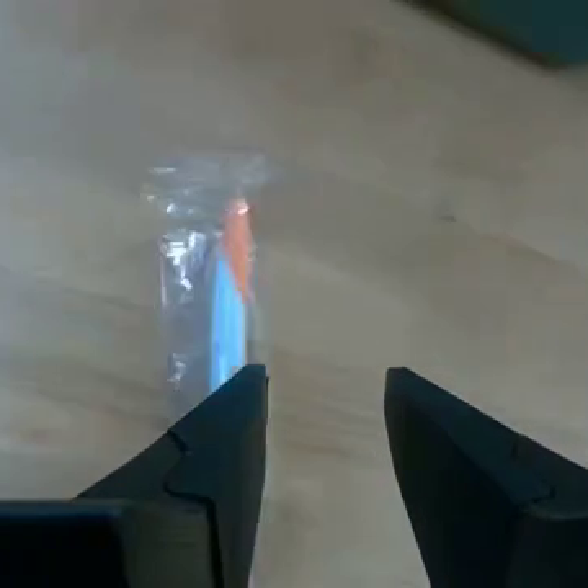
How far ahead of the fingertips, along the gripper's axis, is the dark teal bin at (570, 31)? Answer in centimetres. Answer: 6.6 cm
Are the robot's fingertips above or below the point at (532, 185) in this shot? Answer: below
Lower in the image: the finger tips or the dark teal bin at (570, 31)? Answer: the finger tips
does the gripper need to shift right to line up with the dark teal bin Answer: yes
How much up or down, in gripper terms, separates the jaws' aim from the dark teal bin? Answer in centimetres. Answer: up by 7.5 cm
